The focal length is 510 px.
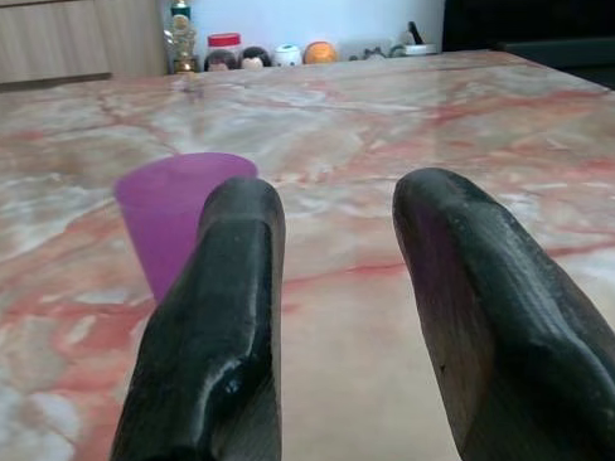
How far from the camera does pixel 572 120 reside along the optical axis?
1.923 feet

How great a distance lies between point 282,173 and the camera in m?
0.495

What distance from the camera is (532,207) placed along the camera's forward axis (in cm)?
39.9

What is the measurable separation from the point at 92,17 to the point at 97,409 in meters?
1.025

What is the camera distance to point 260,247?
72 mm

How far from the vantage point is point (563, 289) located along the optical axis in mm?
66

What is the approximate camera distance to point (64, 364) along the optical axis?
0.270 m

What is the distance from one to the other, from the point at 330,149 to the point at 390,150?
0.062m

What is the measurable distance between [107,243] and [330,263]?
17.6 cm

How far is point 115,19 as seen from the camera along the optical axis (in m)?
1.131

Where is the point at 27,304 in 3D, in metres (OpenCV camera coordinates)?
(-0.180, 0.048, 0.321)

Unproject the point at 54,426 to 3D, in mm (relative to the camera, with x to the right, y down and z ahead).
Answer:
(-118, 91, 235)

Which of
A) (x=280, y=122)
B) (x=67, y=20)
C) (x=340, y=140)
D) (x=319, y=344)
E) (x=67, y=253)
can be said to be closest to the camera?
(x=319, y=344)

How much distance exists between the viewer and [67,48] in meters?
1.064

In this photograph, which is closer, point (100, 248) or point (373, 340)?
point (373, 340)

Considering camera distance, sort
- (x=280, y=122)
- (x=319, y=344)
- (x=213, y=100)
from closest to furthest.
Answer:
(x=319, y=344)
(x=280, y=122)
(x=213, y=100)

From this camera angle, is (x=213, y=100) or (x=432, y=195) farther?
(x=213, y=100)

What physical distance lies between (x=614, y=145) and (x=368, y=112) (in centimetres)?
28.2

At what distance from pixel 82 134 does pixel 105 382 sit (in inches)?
19.57

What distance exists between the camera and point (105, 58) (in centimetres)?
108.2

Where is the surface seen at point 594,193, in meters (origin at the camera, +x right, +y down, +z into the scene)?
(0.228, -0.030, 0.413)

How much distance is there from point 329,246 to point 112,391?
172 millimetres

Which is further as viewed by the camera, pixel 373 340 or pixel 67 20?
pixel 67 20
